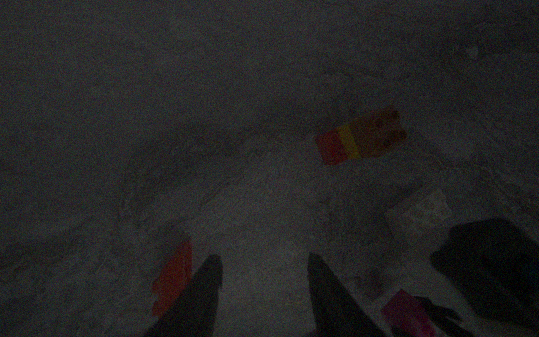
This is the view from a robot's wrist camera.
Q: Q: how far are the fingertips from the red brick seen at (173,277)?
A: roughly 0.089 m
